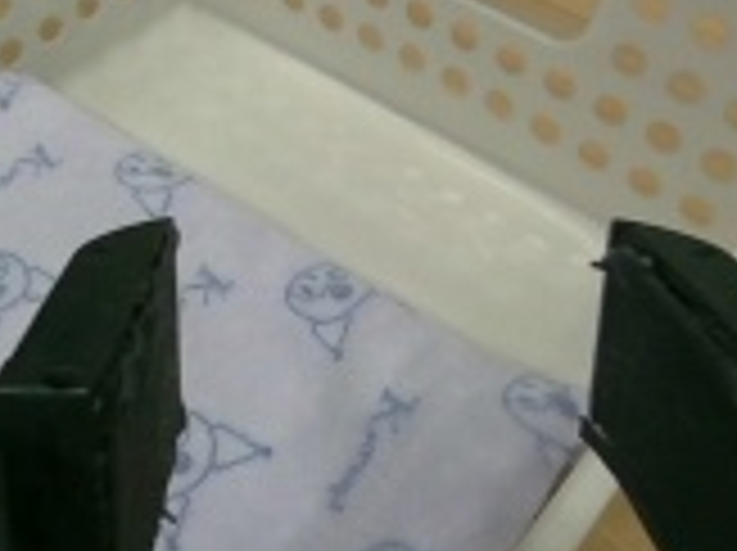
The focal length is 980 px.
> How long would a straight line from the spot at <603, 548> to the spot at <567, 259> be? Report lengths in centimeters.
7.9 centimeters
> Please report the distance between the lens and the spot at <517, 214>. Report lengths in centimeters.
27.2 centimeters
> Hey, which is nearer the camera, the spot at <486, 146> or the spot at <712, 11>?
The spot at <712, 11>
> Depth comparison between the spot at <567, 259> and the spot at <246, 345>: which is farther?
The spot at <567, 259>
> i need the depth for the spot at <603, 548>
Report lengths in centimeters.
21.6 centimeters
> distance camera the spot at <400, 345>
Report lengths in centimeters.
20.1 centimeters
